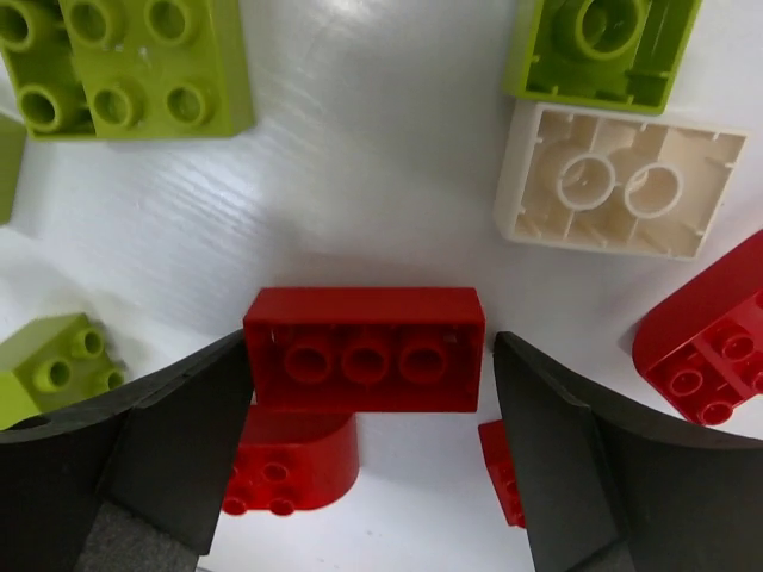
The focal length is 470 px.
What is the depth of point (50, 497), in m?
0.06
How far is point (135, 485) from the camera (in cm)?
8.0
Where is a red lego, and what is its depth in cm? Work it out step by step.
Pixel: (340, 350)
Opposite edges: (248, 350), (482, 350)
Size in the image = 482 - 248 = 234 px
Physical size ≈ 6.2 cm
Distance from the camera = focal length · physical size / size in the image = 470 · 6.2 / 234 = 12.5 cm
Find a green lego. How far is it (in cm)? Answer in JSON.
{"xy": [608, 54], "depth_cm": 9.4}
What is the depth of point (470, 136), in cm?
12.2
